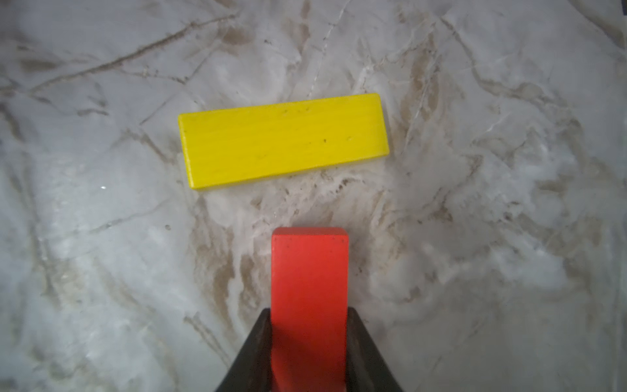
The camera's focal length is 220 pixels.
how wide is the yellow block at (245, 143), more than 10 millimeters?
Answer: yes
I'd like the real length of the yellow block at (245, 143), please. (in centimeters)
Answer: 8.8
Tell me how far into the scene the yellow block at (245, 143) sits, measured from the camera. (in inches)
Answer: 3.6
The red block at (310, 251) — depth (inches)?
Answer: 3.3
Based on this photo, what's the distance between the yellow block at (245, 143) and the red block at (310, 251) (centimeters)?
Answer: 4.8
